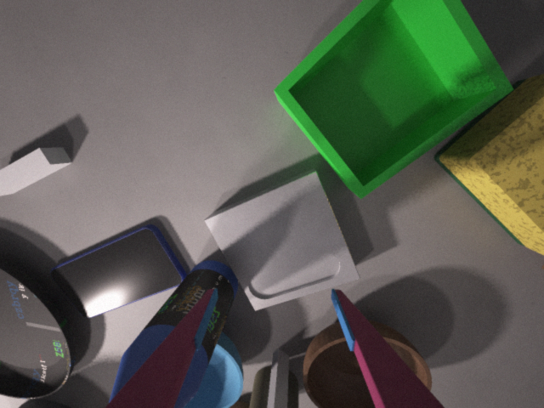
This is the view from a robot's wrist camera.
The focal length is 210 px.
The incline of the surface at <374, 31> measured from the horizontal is 0°.
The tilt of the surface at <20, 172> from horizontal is 0°.
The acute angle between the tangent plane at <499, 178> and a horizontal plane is 1°.
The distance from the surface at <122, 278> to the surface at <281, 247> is 17.2cm.
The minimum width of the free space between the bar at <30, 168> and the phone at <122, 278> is 8.0cm.
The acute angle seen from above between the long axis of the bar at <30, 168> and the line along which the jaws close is 22°.
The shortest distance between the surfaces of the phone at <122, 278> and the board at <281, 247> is 5.7cm.
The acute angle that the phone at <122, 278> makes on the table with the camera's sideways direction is 25°.
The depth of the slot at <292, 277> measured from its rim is 0.3cm.
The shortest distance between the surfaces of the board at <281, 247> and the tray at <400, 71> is 1.1cm.
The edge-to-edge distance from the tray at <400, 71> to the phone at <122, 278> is 16.0cm.
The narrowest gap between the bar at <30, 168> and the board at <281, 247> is 13.9cm.
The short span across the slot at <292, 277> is 2.7cm.
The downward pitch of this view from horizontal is 73°.
